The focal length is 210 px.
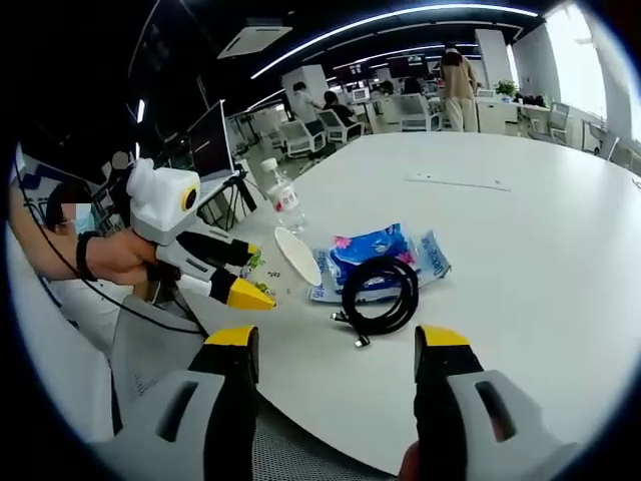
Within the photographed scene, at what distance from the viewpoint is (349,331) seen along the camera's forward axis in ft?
0.820

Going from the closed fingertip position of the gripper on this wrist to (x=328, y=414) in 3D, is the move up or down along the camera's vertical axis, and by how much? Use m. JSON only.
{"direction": "down", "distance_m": 0.138}

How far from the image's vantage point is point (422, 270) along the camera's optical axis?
0.274m

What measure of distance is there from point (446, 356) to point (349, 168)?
0.721 m

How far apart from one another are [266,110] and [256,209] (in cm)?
538.7

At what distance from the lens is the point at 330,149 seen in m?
3.251

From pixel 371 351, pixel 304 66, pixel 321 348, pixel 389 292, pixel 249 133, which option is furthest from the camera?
pixel 249 133

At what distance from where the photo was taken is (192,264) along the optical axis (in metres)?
0.169

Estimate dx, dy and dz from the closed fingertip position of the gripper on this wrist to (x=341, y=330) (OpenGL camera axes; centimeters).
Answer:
(0.3, -6.9, -12.6)

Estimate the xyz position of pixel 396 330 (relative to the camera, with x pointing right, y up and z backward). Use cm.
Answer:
(7.8, -11.4, -22.4)

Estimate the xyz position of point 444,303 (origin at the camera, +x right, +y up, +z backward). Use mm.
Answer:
(147, -89, -235)

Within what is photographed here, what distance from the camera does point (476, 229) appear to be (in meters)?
0.312

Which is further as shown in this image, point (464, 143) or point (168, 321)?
point (464, 143)

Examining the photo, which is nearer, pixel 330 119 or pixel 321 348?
pixel 321 348

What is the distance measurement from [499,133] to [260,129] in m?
5.294

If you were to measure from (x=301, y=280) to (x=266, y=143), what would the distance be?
18.017 ft

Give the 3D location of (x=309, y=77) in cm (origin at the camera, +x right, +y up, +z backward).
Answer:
(-53.0, 408.1, -442.7)

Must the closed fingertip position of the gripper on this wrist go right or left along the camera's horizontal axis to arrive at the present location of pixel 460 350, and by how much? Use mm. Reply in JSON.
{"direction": "right", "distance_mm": 40}

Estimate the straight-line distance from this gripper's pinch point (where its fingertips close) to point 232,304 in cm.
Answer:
11.5

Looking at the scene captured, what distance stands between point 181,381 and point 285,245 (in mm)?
161

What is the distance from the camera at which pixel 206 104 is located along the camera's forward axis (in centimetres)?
55.9

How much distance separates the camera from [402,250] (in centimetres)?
29.1

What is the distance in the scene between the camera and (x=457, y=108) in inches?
73.66

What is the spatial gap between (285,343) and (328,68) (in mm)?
6272

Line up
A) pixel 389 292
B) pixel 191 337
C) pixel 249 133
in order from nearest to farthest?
1. pixel 389 292
2. pixel 191 337
3. pixel 249 133

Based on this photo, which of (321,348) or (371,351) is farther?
(321,348)

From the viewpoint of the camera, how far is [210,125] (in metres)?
0.547
